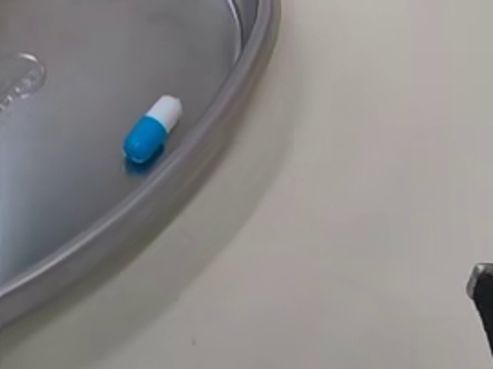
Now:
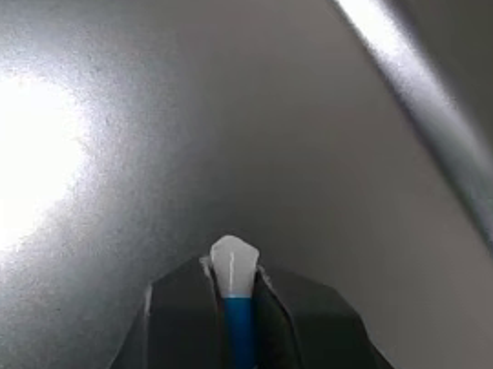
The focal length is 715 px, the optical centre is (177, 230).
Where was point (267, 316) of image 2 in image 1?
out of view
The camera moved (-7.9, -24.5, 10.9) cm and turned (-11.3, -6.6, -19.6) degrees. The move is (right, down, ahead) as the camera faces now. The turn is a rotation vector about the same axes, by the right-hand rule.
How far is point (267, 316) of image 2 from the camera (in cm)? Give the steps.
Same point in image 1: out of view, so can't triangulate
Depth by eye ≈ 8.4 cm
